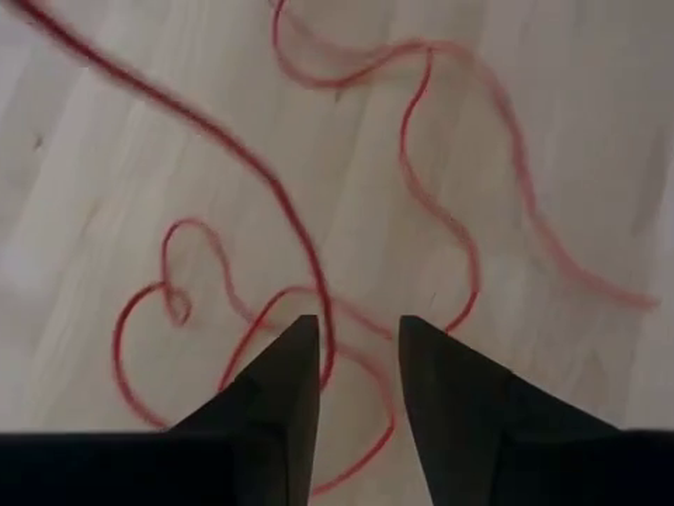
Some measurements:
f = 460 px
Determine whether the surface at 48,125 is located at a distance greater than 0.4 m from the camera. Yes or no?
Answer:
No
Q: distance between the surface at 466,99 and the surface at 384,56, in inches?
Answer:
1.8 in
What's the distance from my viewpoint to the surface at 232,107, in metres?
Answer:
0.234 m
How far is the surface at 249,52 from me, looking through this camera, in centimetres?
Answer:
24.0 cm
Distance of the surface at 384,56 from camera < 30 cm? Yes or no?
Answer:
Yes
